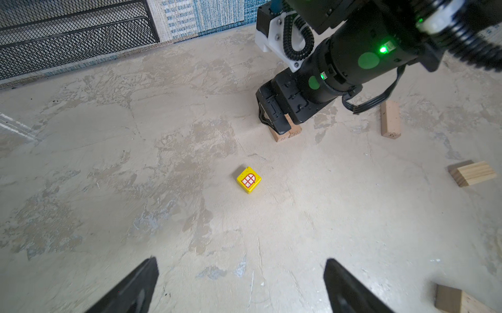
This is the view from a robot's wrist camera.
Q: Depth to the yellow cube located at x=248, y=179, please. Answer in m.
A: The depth is 0.278 m.
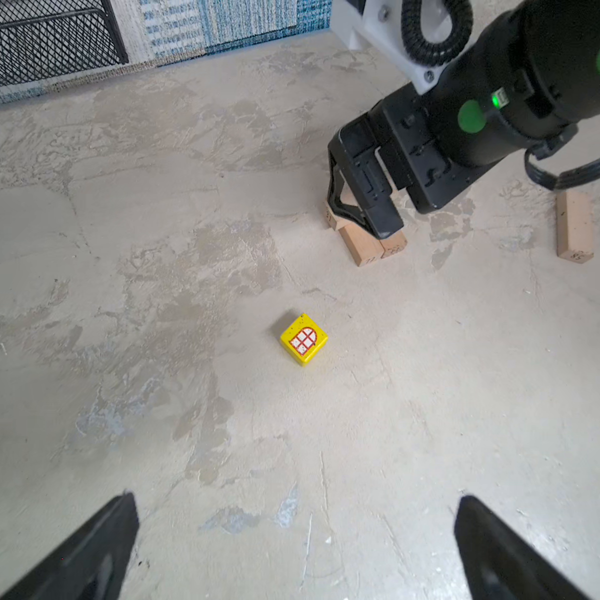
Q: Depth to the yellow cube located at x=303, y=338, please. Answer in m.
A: The depth is 0.273 m.
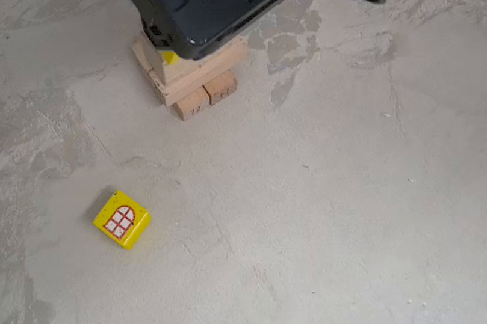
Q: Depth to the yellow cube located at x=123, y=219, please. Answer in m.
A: The depth is 0.284 m.
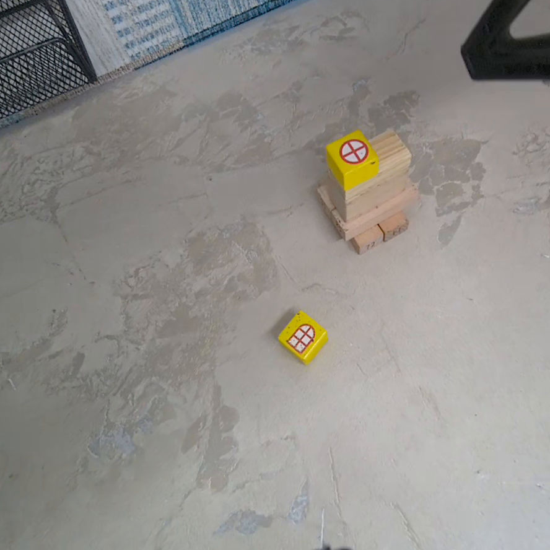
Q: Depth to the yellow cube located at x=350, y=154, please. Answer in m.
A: The depth is 0.300 m.
